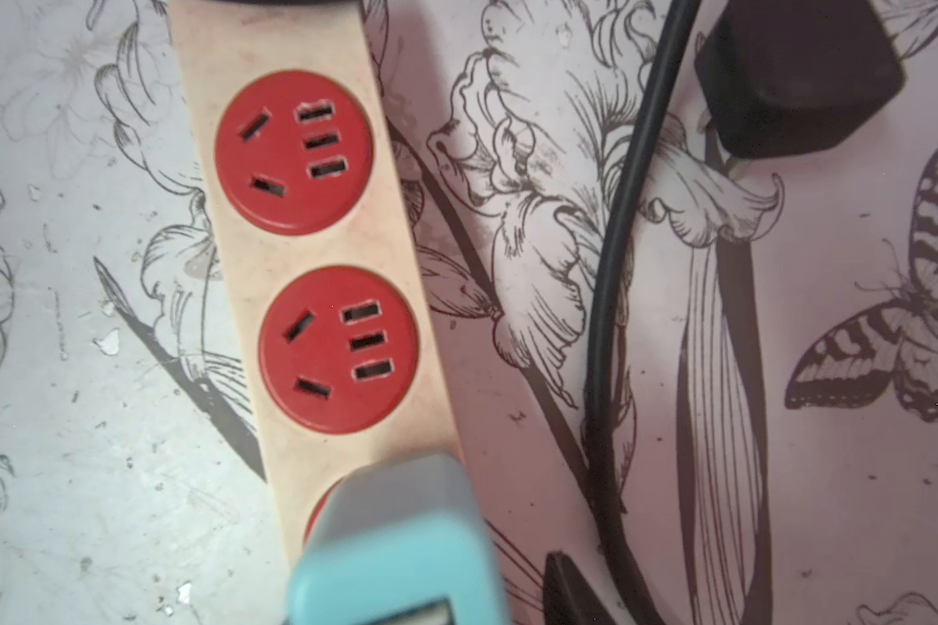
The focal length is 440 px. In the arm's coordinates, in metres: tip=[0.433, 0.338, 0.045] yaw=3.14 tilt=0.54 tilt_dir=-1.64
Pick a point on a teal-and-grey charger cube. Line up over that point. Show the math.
Teal-and-grey charger cube: at (406, 561)
Spot straight below the gripper: (448, 584)
Gap right in the picture: about -0.007 m
Gap up in the picture: about 0.020 m
Picture right, in the arm's axes = (cos(yaw), sin(yaw)) = (cos(3.14), sin(3.14)) = (-1.000, 0.002)
Picture up, in the arm's axes = (-sin(yaw), cos(yaw)) = (-0.002, -1.000)
Move = gap right * picture right + gap up * picture up = -0.007 * (-1.000, 0.002) + 0.020 * (-0.002, -1.000) = (0.007, -0.020) m
New position = tip + move = (0.433, 0.338) + (0.007, -0.020) = (0.440, 0.318) m
Length of the move = sqrt(0.007^2 + (-0.020)^2) = 0.021 m
Lined up before moving (within 0.02 m)? 0.021 >= 0.02, so no
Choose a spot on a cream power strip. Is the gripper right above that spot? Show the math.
Cream power strip: at (265, 32)
Spot straight below the gripper: (448, 584)
Gap right in the picture: about -0.044 m
Gap up in the picture: about 0.118 m
Picture right, in the arm's axes = (cos(yaw), sin(yaw)) = (cos(3.14), sin(3.14)) = (-1.000, 0.002)
Picture up, in the arm's axes = (-sin(yaw), cos(yaw)) = (-0.002, -1.000)
Move = gap right * picture right + gap up * picture up = -0.044 * (-1.000, 0.002) + 0.118 * (-0.002, -1.000) = (0.044, -0.118) m
New position = tip + move = (0.433, 0.338) + (0.044, -0.118) = (0.477, 0.220) m
Length of the move = sqrt(0.044^2 + (-0.118)^2) = 0.126 m
Lined up (within 0.02 m)? 0.126 >= 0.02, so no
